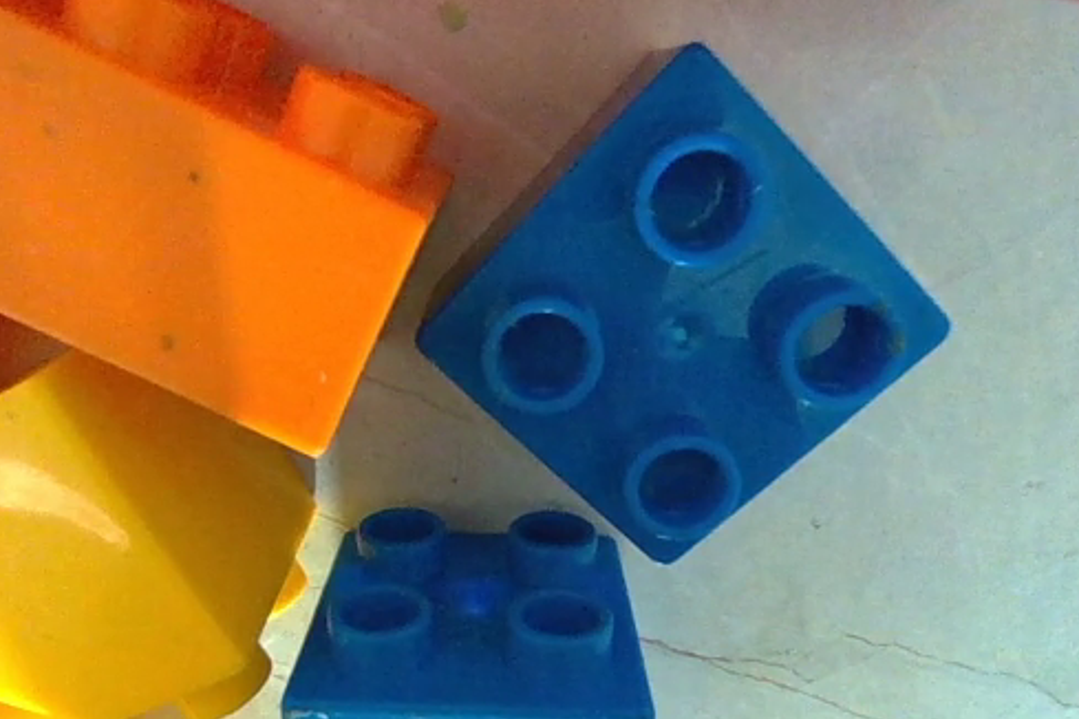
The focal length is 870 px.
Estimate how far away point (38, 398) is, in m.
0.063
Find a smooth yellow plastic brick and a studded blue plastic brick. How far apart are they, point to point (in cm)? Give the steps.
Smooth yellow plastic brick: pixel (78, 550), depth ≈ 6.8 cm
Studded blue plastic brick: pixel (691, 312), depth ≈ 6.8 cm
Offset in the image plane ≈ 5.2 cm
Depth offset = 6.8 - 6.8 = 0.0 cm
Distance = √(offset in the image plane² + depth offset²) = √(5.2² + 0.0²) = 5.2 cm
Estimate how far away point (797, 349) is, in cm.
6.7
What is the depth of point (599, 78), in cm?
8.0
